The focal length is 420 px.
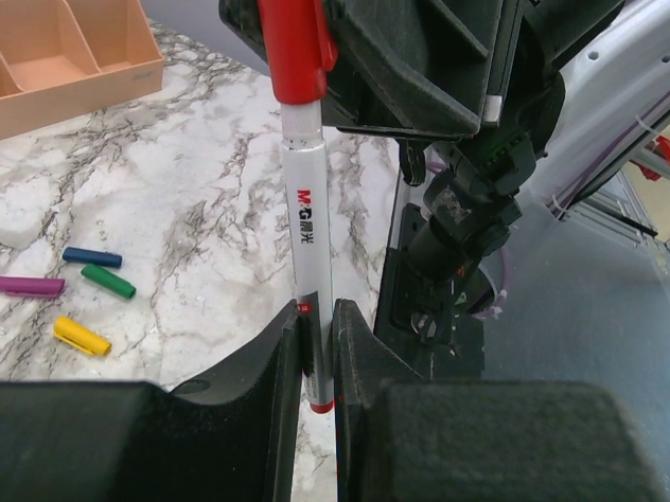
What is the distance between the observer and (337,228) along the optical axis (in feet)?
1.59

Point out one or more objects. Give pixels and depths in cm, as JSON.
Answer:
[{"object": "purple cap", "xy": [29, 285], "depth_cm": 30.5}, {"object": "yellow cap", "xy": [82, 335], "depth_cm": 29.6}, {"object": "blue cap", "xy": [93, 256], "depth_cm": 33.8}, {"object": "green cap", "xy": [108, 281], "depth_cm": 33.0}]

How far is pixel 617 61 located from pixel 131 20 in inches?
19.34

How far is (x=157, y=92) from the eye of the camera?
0.51 metres

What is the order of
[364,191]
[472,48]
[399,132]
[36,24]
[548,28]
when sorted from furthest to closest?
[364,191], [36,24], [548,28], [399,132], [472,48]

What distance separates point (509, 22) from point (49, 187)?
0.39 metres

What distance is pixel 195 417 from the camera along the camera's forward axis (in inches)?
1.69

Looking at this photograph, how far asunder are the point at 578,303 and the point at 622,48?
0.40 metres

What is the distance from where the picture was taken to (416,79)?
0.318 ft

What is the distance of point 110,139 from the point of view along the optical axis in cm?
43.6

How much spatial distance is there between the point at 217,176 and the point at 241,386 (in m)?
0.42

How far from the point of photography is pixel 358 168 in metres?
0.58

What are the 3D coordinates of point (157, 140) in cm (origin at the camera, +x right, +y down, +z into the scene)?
(-19.7, -12.2, 46.2)

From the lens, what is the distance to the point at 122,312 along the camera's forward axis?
12.96 inches

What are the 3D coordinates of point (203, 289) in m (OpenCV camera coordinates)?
(-0.117, 0.034, 0.370)

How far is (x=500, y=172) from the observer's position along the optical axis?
26.5 cm

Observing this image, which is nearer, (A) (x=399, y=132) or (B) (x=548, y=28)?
(A) (x=399, y=132)

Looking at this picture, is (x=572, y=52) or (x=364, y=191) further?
(x=364, y=191)
